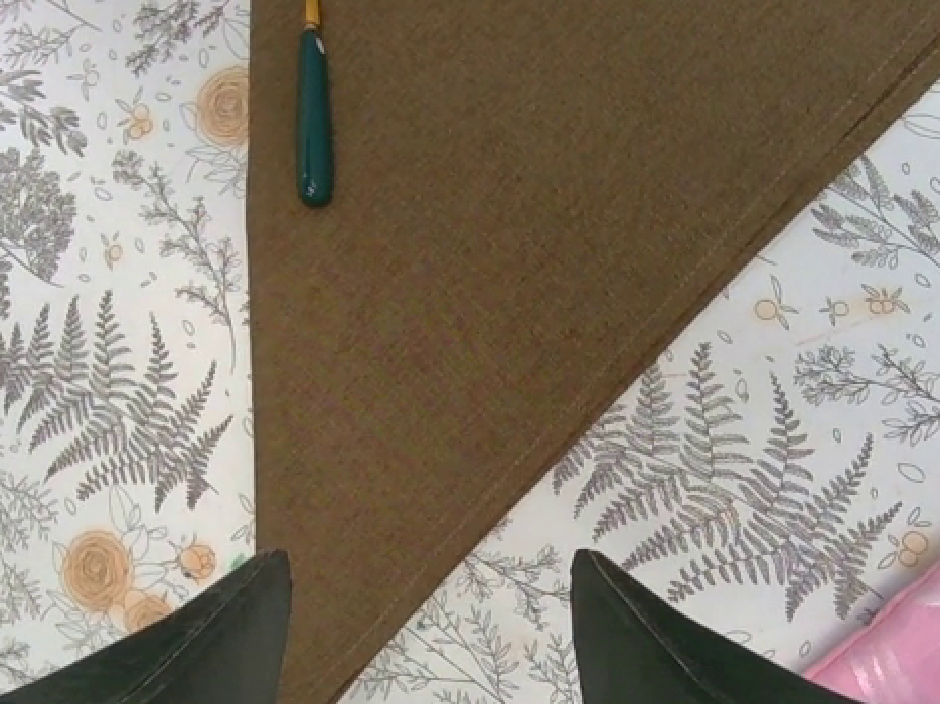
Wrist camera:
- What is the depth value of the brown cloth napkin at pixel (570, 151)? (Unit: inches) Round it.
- 13 inches.
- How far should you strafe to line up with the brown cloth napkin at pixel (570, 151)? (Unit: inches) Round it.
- Right: 2 inches.
